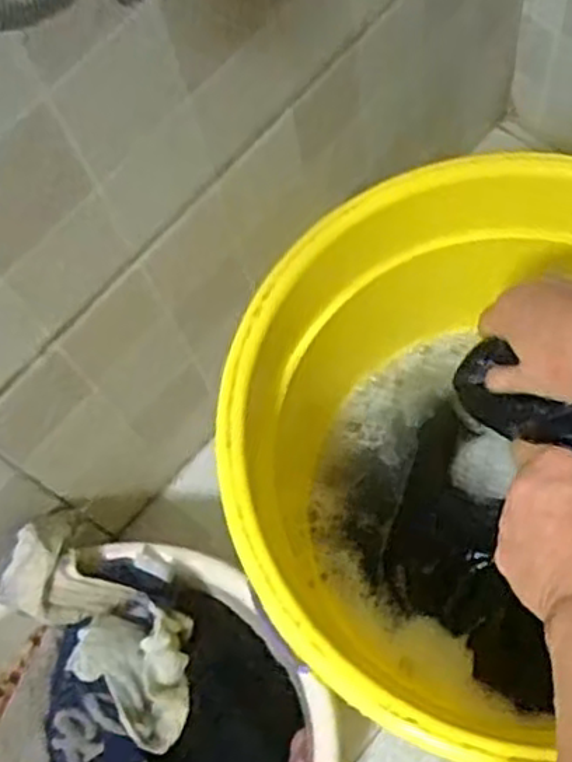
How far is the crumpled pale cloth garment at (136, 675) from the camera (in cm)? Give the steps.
Opposite edges: (146, 597), (146, 752)
True span ≈ 11.4 cm
Span in the image = 752 - 597 = 155 px
Focal length ≈ 890 px
Depth = focal length * true span / span in the image = 890 * 11.4 / 155 = 65.5 cm
